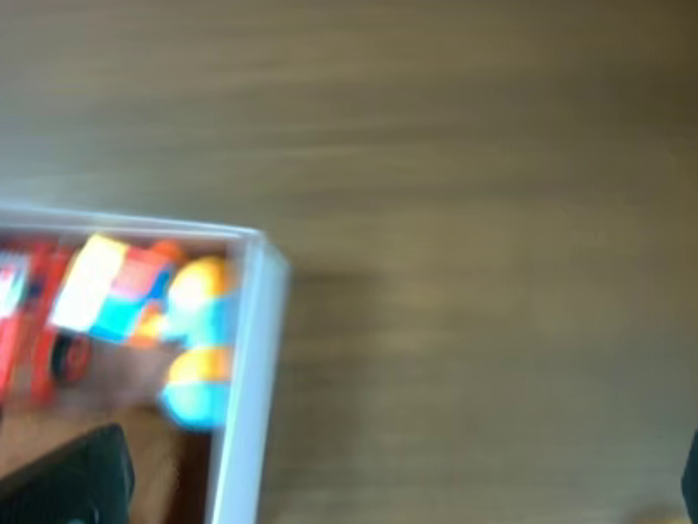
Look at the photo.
(1) What's the distance to point (397,223) from the camera position? Report lengths in centimetres. Round it. Leave out the unit.
Solution: 39
(2) Which object, point (495,459) or point (152,92), has more distance to the camera?
Solution: point (152,92)
(3) If I'm looking through this camera, how far away is point (586,450)? Report lengths in centimetres. Round it. Leave out the unit.
Solution: 35
